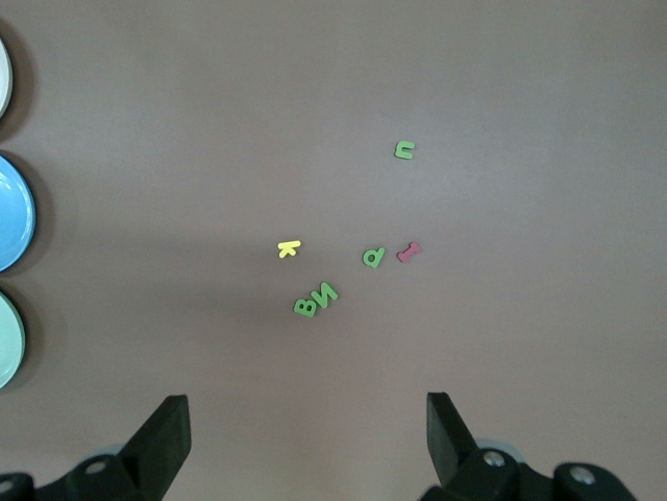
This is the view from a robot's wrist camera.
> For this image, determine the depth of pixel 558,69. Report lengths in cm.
~54.6 cm.
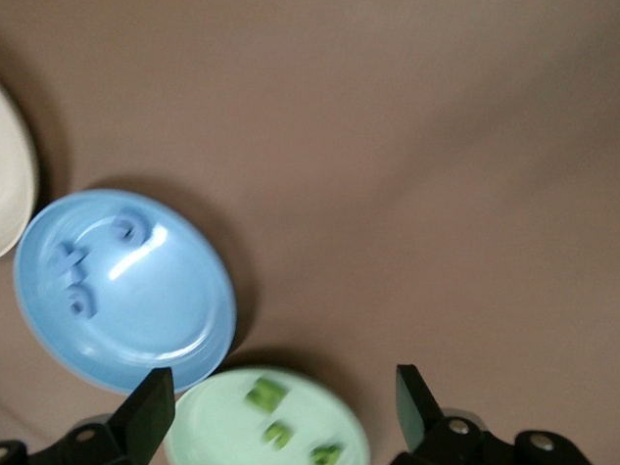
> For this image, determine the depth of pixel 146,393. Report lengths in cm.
~12.5 cm.
